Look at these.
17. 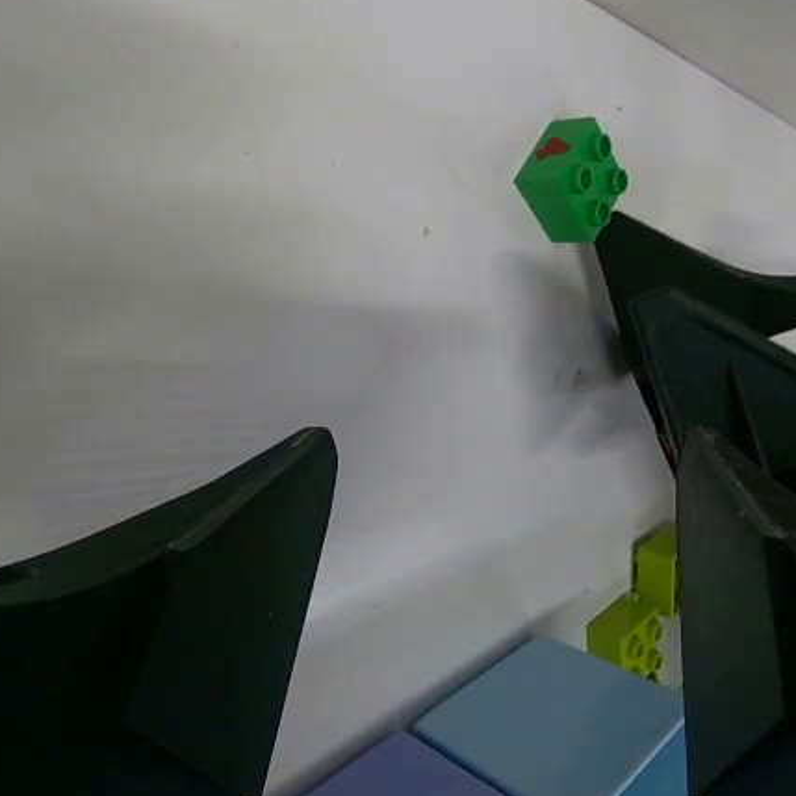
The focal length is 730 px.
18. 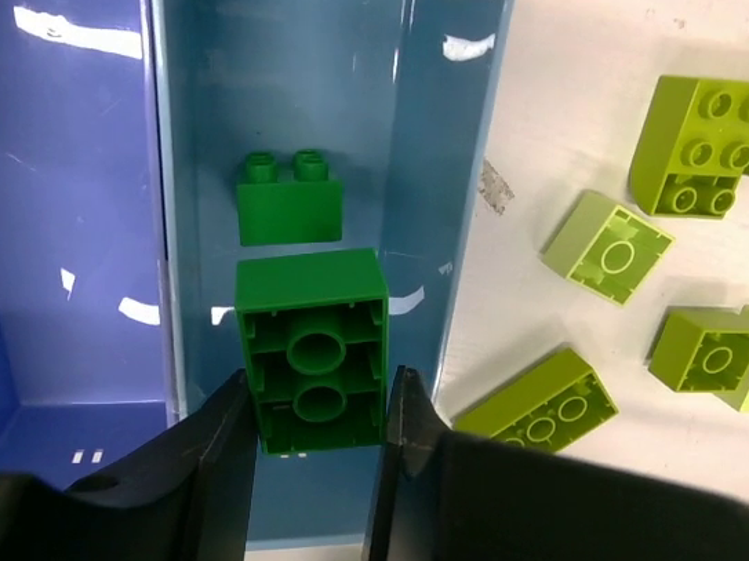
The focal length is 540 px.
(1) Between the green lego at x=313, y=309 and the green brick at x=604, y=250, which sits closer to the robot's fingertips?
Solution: the green lego
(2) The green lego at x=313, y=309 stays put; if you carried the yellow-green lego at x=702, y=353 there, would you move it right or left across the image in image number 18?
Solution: left
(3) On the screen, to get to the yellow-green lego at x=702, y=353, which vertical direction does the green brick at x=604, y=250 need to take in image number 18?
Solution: down
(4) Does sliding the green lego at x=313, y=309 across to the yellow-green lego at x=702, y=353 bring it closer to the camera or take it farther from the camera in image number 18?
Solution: farther
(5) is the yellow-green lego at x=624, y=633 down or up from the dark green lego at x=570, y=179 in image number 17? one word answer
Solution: down
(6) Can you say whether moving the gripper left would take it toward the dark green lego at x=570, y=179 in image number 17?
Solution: nope
